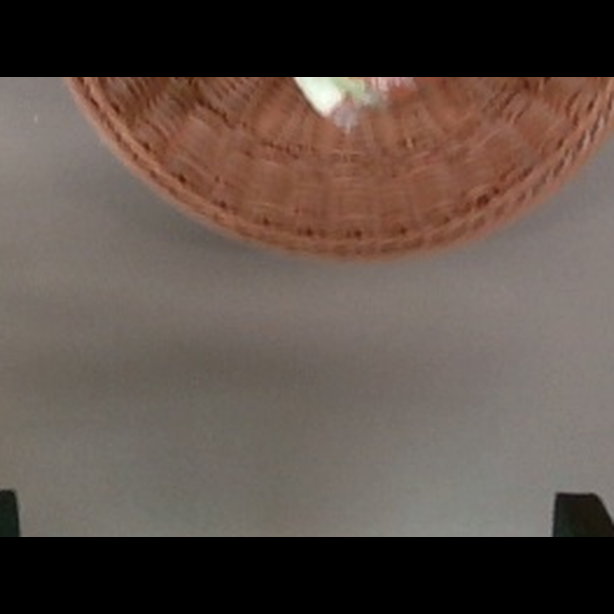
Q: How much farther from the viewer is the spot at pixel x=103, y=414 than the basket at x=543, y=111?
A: 139 millimetres
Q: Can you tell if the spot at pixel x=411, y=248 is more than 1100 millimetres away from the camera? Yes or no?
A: No
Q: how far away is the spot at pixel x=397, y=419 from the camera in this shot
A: 572 millimetres
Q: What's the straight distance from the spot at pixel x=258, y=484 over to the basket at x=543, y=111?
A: 304 millimetres
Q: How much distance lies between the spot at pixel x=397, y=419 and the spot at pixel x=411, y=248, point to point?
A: 151 millimetres
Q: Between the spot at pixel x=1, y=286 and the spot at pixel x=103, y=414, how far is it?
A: 103 millimetres
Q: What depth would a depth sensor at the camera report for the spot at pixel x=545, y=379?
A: 553 millimetres
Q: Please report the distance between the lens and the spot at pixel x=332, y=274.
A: 528 millimetres
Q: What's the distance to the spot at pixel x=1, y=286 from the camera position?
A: 545 millimetres
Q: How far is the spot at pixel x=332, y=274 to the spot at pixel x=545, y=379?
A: 147 millimetres
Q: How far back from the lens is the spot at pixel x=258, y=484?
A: 602 millimetres
